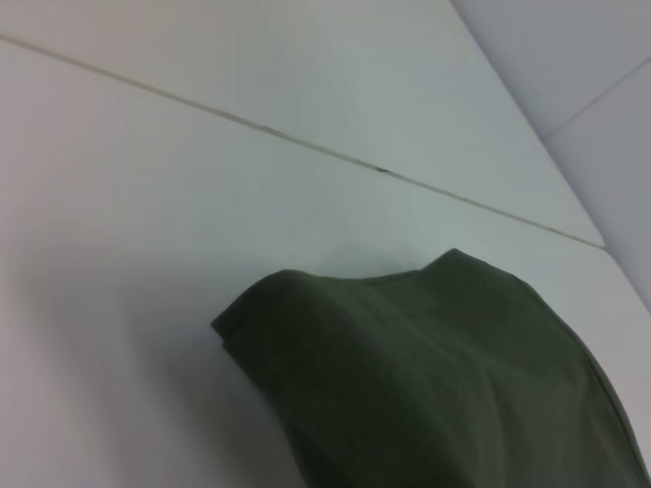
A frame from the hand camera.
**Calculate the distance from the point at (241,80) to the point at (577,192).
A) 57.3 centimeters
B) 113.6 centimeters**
A) 57.3 centimeters

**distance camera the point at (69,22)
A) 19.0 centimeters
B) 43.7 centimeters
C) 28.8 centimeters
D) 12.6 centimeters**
C) 28.8 centimeters

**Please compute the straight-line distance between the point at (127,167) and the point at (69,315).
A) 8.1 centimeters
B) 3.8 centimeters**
A) 8.1 centimeters

